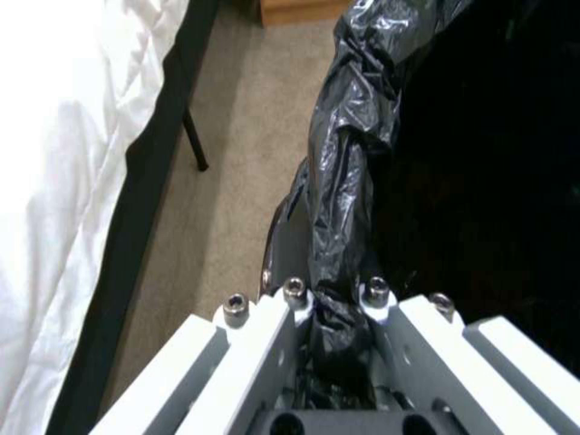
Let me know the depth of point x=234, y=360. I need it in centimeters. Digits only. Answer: 7.0
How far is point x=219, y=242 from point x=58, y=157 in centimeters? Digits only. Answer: 45.2
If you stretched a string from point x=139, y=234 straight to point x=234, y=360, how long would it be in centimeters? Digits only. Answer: 41.8
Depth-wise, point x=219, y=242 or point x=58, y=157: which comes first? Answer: point x=58, y=157
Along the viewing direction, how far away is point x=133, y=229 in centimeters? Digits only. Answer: 41.9
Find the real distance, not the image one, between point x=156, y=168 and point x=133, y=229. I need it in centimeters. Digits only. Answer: 10.1
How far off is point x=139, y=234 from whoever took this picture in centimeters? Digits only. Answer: 43.4
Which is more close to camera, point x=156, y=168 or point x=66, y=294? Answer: point x=66, y=294
